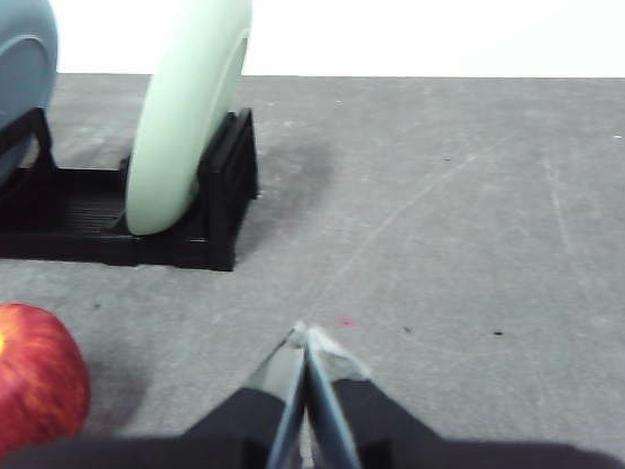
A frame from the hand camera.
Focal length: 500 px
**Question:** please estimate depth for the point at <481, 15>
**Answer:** 70.7 cm

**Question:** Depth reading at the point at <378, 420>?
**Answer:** 8.4 cm

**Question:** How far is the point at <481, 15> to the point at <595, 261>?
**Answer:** 46.9 cm

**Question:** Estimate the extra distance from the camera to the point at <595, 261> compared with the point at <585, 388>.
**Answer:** 9.4 cm

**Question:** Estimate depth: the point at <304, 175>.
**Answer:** 49.3 cm

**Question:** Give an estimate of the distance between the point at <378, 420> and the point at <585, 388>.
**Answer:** 23.8 cm

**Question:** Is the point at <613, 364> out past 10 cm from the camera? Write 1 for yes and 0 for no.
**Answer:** 1

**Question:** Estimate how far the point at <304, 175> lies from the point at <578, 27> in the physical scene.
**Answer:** 48.1 cm

